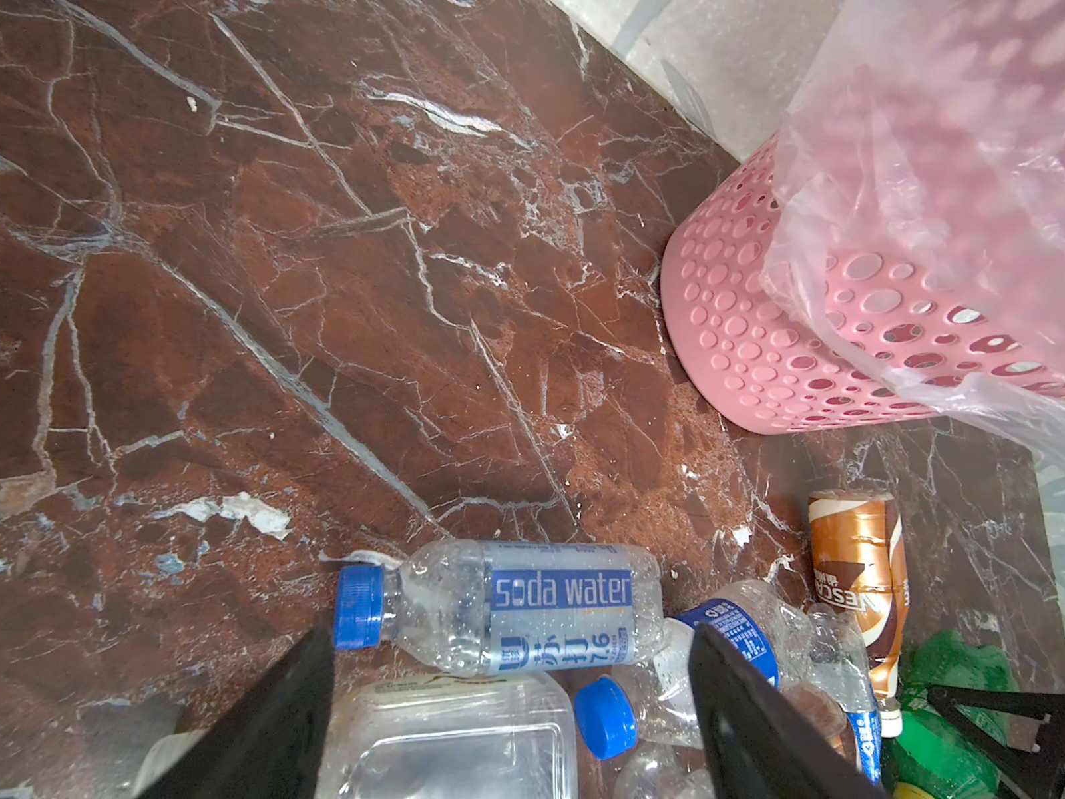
(1) What is the real-world size of the blue-labelled bottle located at (483,606) at its longest? Use millimeters.
Solution: 157
(2) what depth is the blue-labelled bottle located at (483,606) at
Use millimeters.
Solution: 198
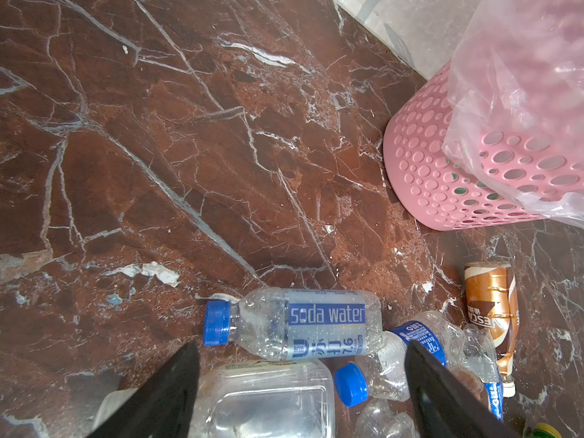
(3) what depth is the dark blue label located at (306,313) at
Use millimeters.
Solution: 213
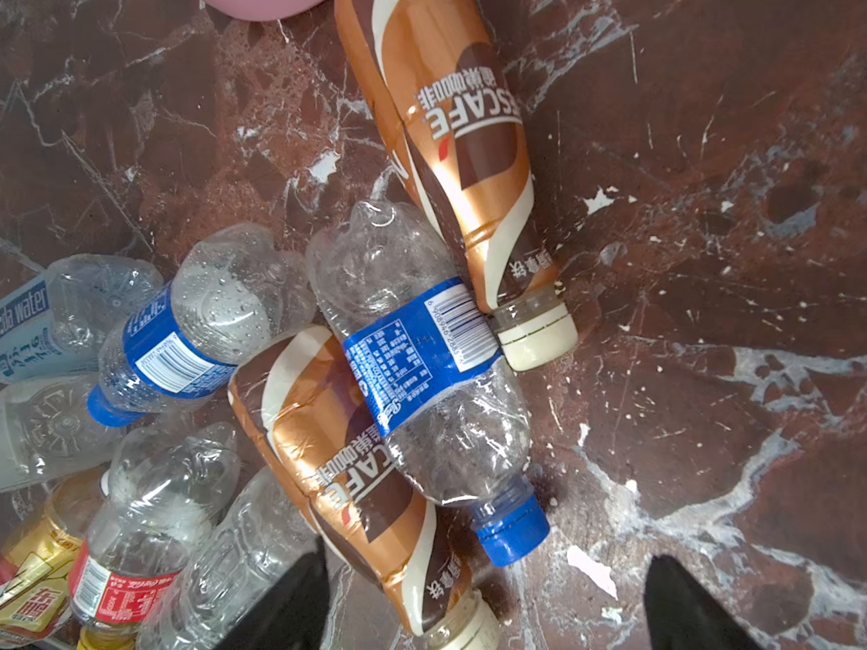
(4) what depth is the dark blue label located at (430,346) at
Use millimeters.
Solution: 182
